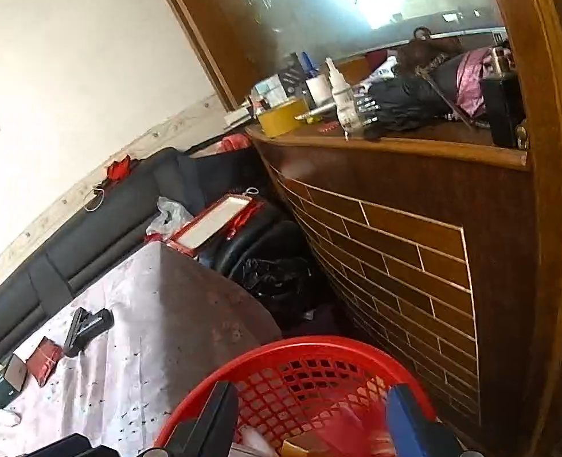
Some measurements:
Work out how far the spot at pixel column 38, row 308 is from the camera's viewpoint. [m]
approximately 1.466 m
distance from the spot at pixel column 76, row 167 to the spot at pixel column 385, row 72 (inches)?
approximately 65.9 in
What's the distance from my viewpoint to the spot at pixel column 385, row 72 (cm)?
approximately 51.2 cm
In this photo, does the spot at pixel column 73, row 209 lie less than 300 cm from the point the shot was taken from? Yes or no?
yes
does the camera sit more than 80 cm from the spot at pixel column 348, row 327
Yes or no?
yes
